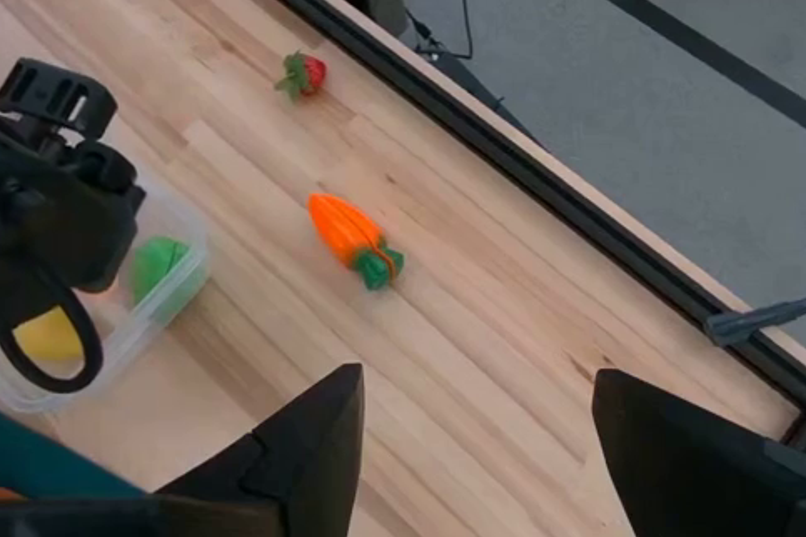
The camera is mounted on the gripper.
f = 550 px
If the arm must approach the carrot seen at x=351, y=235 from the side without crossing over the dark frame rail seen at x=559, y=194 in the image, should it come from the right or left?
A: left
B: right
A
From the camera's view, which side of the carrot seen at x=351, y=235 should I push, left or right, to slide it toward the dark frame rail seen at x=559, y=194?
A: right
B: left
B
